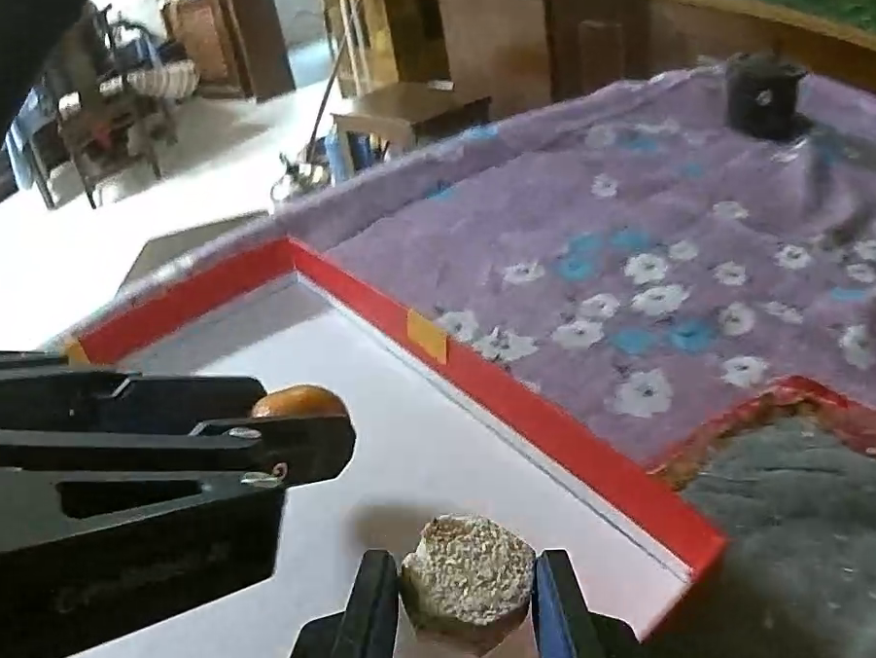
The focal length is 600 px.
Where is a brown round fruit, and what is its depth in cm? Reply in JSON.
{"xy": [299, 400], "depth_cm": 17.0}
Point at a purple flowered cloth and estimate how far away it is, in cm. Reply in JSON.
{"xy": [645, 260], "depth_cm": 28.7}
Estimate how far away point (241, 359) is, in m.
0.263
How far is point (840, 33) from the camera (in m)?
0.811
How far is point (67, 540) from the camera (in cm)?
6.2
